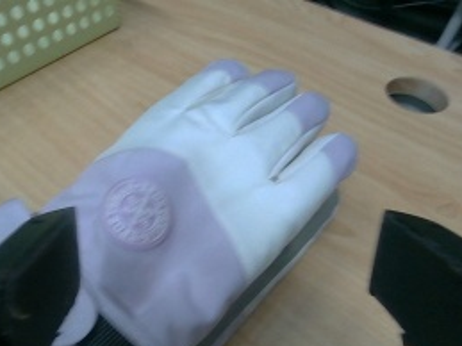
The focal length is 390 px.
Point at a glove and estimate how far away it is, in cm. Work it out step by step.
Position in the image: (207, 189)
Edges: (78, 180), (231, 303)
Span in pixels = √((231 − 78)² + (303 − 180)²) = 196 px
Actual span ≈ 8.5 cm
Distance = focal length × actual span / span in pixels = 390 × 8.5 / 196 = 16.9 cm
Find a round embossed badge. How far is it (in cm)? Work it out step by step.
Position in the image: (136, 205)
Edges: (104, 204), (169, 221)
Span in pixels = √((169 − 104)² + (221 − 204)²) = 67 px
Actual span ≈ 2.8 cm
Distance = focal length × actual span / span in pixels = 390 × 2.8 / 67 = 16.3 cm
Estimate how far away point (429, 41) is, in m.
1.491
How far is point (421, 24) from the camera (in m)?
1.570
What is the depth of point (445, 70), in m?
0.346
